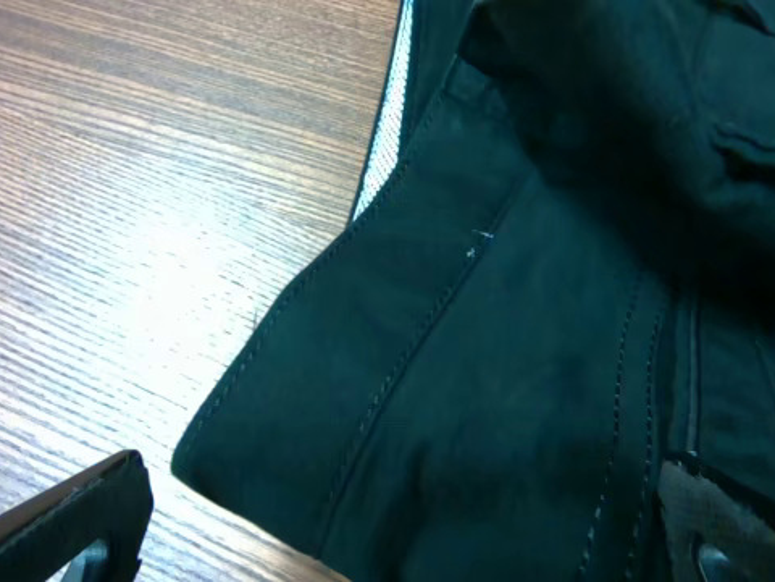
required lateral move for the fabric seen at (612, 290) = Right
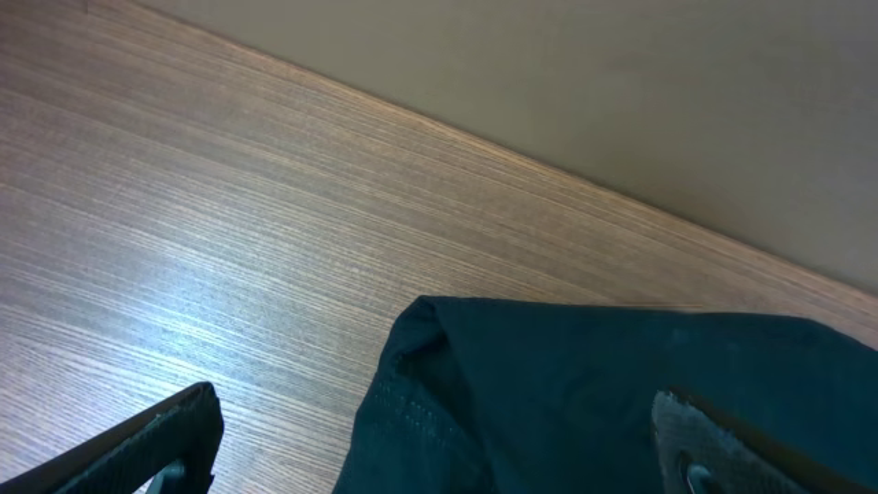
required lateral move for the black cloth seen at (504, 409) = Right
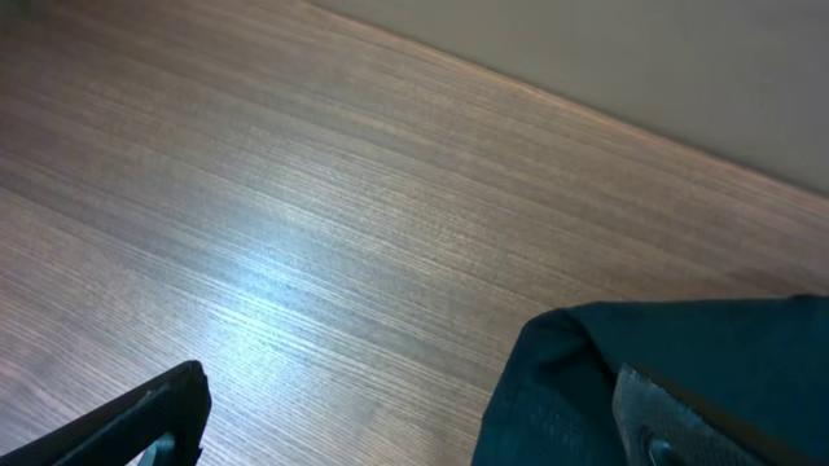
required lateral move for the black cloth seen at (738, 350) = Right
